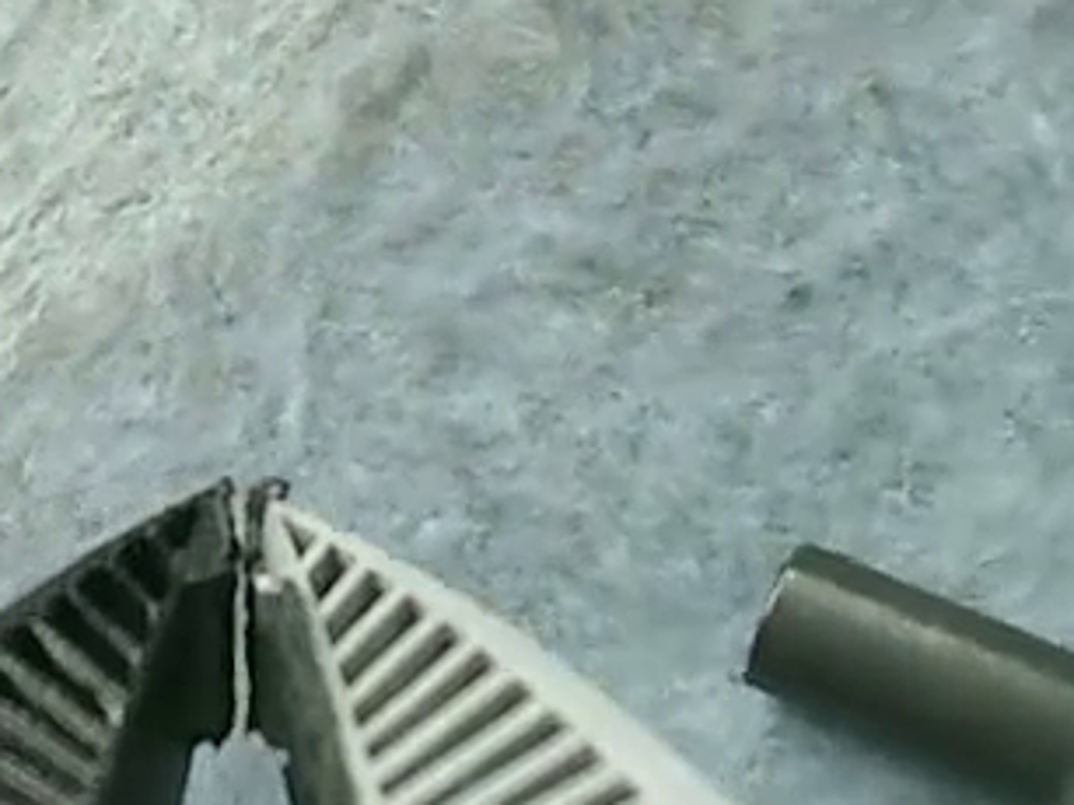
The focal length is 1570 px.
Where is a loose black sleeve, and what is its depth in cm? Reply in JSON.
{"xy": [925, 673], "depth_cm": 17.0}
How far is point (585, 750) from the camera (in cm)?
9.6
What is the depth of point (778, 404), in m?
0.197
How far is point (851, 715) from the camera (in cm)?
17.5
